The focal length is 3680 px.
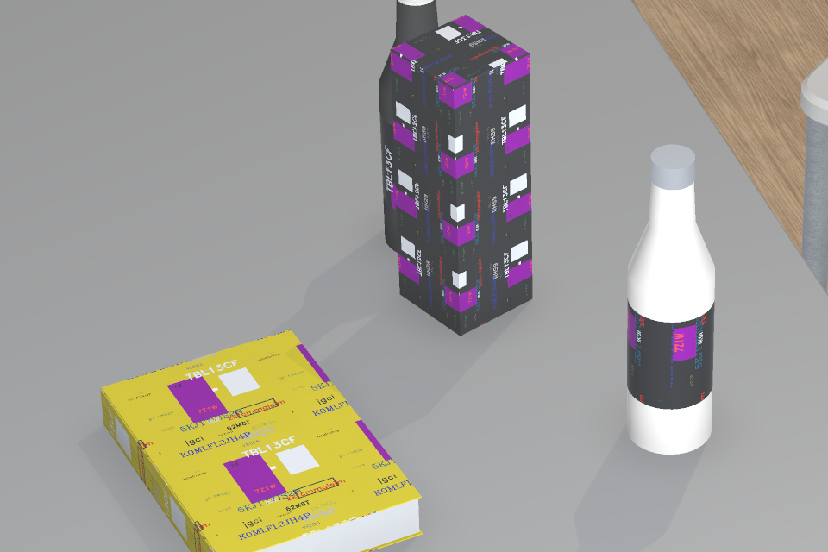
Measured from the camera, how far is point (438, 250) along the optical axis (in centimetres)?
267.4

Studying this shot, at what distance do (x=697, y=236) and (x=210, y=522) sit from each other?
1.254 feet

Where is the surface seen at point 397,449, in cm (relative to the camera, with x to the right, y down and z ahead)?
(-1.2, 12.3, 259.2)

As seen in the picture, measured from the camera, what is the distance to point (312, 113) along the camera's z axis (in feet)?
9.676

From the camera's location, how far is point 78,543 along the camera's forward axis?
2.517 metres

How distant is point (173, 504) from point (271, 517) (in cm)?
7.5

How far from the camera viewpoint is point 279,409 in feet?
8.463

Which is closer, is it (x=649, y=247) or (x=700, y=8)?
(x=649, y=247)

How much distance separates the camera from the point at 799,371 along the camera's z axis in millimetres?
2652

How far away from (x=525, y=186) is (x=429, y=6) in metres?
0.149

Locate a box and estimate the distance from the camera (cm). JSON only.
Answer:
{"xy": [462, 173], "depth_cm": 261.9}

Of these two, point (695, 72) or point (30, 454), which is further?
point (695, 72)

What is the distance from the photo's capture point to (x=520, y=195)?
267.1 cm

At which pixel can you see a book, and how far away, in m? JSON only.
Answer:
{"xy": [260, 454], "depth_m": 2.539}

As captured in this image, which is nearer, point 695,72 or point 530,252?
point 530,252

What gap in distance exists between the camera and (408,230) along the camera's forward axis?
8.847 ft

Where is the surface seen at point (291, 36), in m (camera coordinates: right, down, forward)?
(-0.101, -0.198, 3.045)

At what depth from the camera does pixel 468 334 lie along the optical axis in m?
2.701

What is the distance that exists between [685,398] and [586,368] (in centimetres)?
13.0
